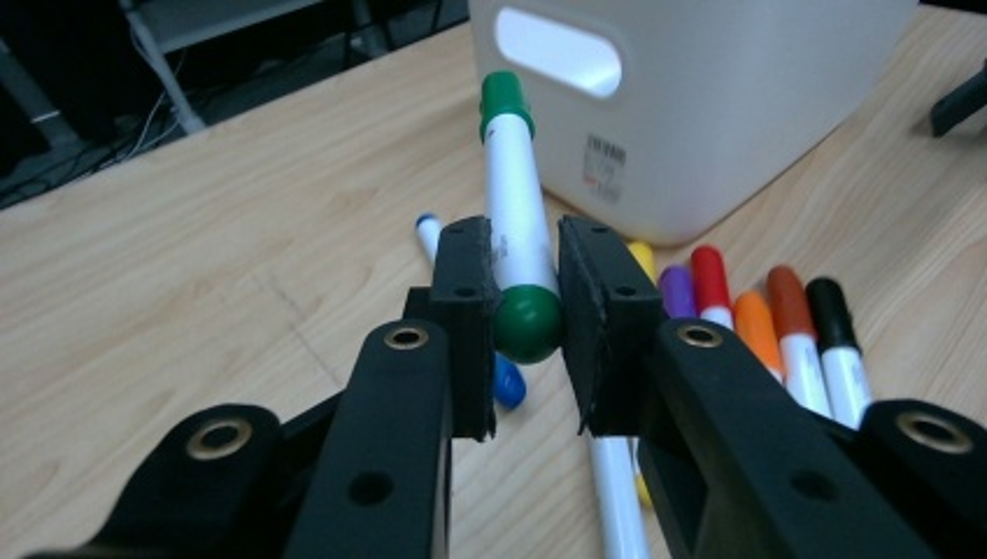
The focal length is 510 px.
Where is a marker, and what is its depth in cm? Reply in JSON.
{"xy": [848, 390], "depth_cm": 20.3}
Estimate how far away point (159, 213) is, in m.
0.342
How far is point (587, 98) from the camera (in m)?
0.249
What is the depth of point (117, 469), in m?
0.217
